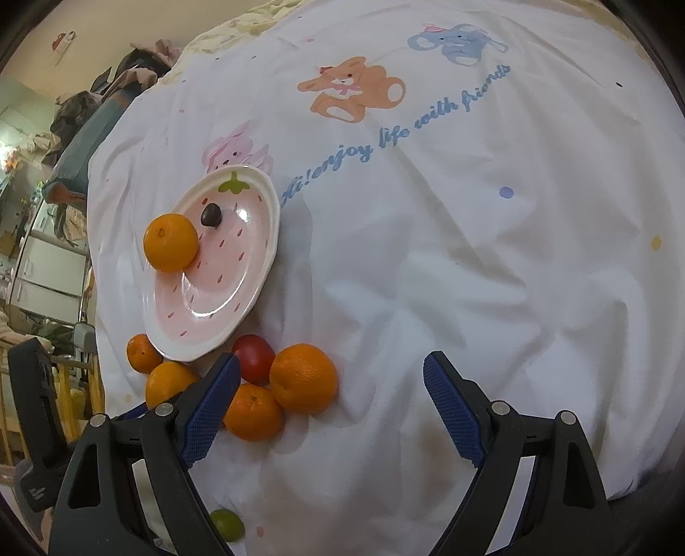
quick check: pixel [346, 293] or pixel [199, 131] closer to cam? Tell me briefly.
Pixel [346, 293] is closer to the camera.

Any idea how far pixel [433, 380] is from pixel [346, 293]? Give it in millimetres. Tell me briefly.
Somewhere around 83 mm.

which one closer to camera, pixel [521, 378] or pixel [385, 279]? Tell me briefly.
Pixel [521, 378], it seems.

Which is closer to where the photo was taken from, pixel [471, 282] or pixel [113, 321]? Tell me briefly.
It's pixel [471, 282].

